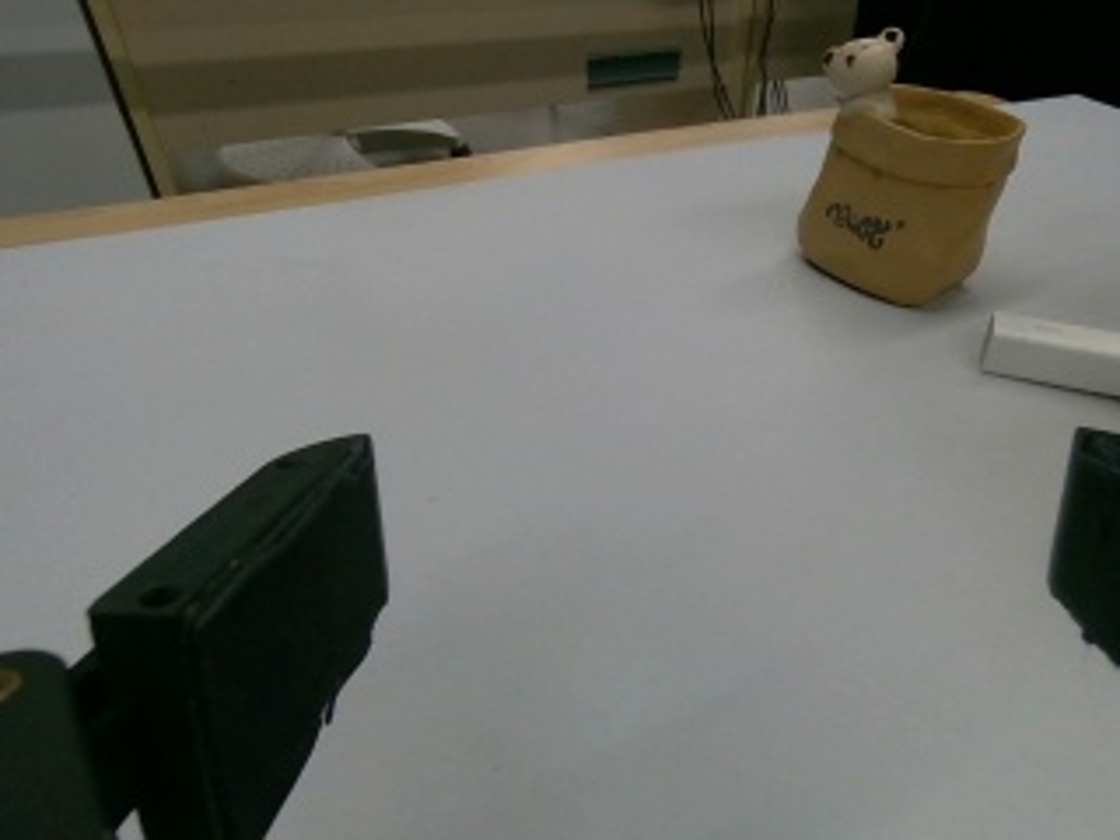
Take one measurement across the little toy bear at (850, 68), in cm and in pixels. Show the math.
Physical size ≈ 2.8 cm
Endpoints: (823, 66), (893, 73)
Size in the image = √((893 − 823)² + (73 − 66)²) = 70 px
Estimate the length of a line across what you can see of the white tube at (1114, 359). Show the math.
Physical size ≈ 2.3 cm
Endpoints: (1108, 392), (1119, 334)
Size in the image = √((1119 − 1108)² + (392 − 334)²) = 59 px
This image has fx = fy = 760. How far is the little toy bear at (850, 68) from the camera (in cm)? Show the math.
Depth = focal length × physical size / size in the image = 760 × 2.8 / 70 = 30.4 cm
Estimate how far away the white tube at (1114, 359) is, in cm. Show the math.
Depth = focal length × physical size / size in the image = 760 × 2.3 / 59 = 29.6 cm
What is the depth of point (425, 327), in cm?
31.6
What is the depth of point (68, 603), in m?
0.201
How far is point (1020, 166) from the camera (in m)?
0.502
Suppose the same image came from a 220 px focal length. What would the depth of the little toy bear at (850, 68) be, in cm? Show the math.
Depth = focal length × physical size / size in the image = 220 × 2.8 / 70 = 8.8 cm
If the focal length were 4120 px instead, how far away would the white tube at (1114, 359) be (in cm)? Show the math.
Depth = focal length × physical size / size in the image = 4120 × 2.3 / 59 = 160.6 cm
